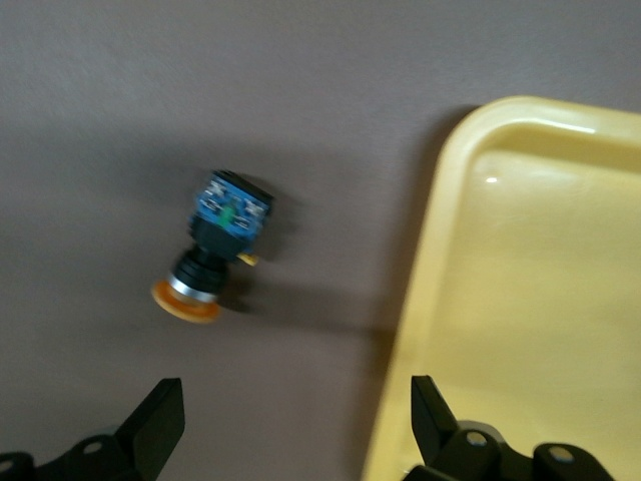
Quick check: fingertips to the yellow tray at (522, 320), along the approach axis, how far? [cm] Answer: Depth-wise, along the approach, the yellow tray at (522, 320) lies in front of the fingers by 7 cm.
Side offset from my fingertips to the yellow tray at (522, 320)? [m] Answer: The sideways correction needed to align the end effector with the yellow tray at (522, 320) is 0.13 m to the right.
